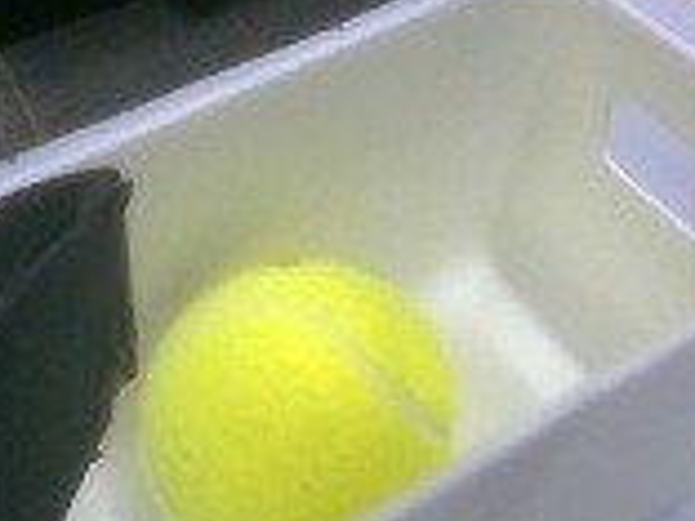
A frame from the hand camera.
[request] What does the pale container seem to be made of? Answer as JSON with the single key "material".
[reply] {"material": "plastic"}
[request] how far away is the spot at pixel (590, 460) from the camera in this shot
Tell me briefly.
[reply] About 17.1 cm.
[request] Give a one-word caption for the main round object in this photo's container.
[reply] Ball
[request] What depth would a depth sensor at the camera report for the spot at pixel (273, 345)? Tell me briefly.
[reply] Roughly 19.9 cm from the viewpoint.
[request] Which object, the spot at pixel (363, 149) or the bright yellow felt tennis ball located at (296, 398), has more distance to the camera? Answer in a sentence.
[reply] The spot at pixel (363, 149) is deeper.
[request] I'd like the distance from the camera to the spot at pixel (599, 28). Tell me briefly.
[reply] Looks like 21.5 cm.
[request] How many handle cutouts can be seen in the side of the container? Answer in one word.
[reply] One
